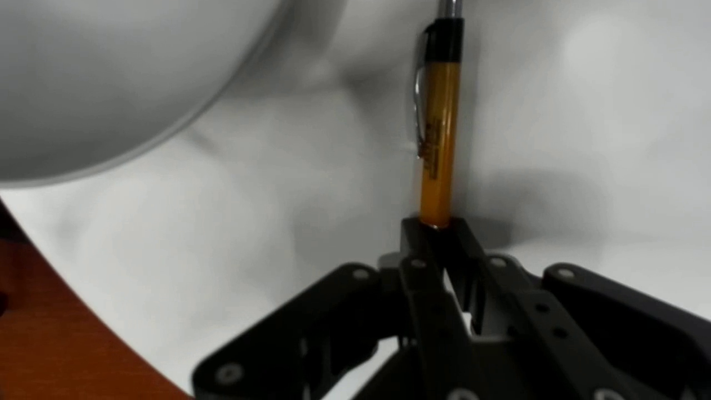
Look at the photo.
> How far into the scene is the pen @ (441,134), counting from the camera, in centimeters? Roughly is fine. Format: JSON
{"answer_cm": 15}
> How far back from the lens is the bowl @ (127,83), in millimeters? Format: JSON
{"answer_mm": 130}
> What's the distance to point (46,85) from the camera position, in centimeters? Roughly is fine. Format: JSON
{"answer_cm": 13}
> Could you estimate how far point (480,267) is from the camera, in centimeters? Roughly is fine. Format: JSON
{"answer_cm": 13}
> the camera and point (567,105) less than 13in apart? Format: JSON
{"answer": true}
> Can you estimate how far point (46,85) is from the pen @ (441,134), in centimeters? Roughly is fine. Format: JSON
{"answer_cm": 13}
